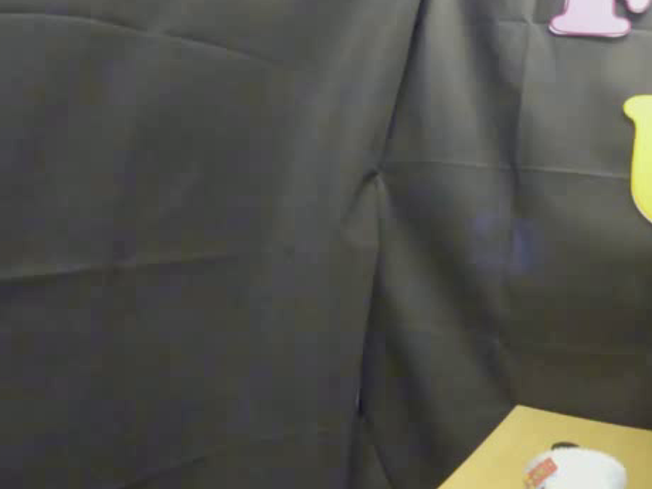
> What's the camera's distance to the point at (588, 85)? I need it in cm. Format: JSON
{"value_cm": 77.6}
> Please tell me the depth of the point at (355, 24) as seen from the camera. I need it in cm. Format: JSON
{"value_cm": 90.7}
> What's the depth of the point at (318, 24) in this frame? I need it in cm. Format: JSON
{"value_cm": 84.6}
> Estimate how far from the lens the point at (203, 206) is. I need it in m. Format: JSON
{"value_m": 0.742}
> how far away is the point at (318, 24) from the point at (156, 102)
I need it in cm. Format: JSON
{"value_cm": 39.0}
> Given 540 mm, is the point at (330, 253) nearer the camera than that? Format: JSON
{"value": false}
